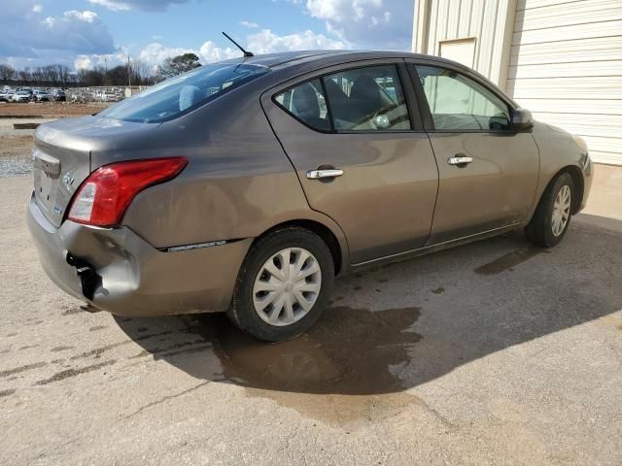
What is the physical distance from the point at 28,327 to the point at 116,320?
533 mm

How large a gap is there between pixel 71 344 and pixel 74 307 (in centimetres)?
54

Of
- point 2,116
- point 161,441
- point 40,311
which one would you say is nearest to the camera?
point 161,441

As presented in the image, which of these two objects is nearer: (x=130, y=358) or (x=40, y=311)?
(x=130, y=358)

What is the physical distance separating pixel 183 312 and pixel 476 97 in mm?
2851

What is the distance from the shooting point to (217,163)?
2.52m

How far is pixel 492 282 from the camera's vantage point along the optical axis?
13.0 feet

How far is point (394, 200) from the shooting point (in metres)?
3.27

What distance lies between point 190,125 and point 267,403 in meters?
1.47

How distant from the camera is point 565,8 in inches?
316

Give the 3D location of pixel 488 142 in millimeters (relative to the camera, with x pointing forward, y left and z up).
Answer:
(3850, -1391, 713)

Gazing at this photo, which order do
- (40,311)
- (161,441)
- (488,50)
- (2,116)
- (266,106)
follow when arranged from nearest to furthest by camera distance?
(161,441) < (266,106) < (40,311) < (488,50) < (2,116)

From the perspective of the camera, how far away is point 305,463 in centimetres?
205

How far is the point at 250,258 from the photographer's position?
272 centimetres

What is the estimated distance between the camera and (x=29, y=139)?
15.2 m

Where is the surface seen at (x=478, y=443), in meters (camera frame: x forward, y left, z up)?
(2.17, -0.74, -0.93)

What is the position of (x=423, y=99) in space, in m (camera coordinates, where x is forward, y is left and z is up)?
(3.52, -0.80, 0.96)

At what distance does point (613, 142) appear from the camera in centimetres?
769

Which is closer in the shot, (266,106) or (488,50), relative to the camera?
(266,106)

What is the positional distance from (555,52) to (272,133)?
24.4 feet

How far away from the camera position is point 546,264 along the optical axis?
14.2 ft

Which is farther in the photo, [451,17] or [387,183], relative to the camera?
[451,17]

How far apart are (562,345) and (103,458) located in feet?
8.54
